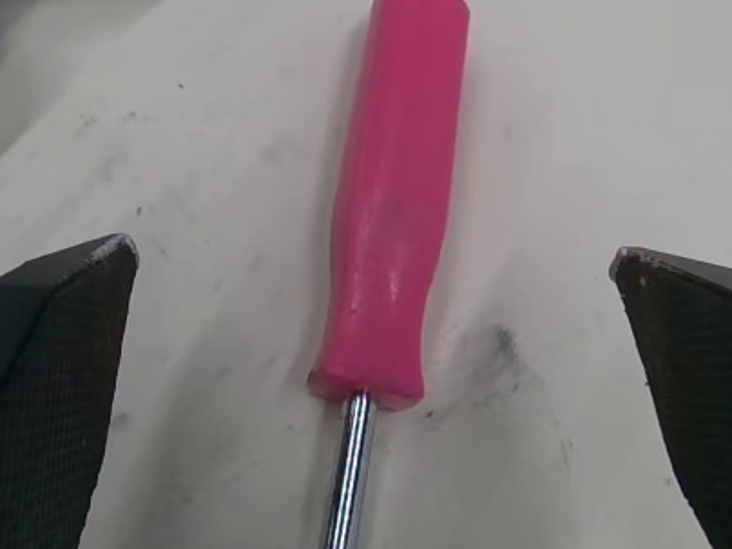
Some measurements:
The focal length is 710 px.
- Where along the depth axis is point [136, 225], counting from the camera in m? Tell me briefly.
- Approximately 0.128 m.
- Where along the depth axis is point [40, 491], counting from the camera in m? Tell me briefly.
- Approximately 0.068 m.
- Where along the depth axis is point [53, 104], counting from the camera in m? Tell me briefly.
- Approximately 0.131 m.
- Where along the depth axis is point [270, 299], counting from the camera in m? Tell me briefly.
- Approximately 0.128 m.
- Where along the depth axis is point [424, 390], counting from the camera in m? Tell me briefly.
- Approximately 0.128 m.
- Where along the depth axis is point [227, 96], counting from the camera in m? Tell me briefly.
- Approximately 0.141 m.
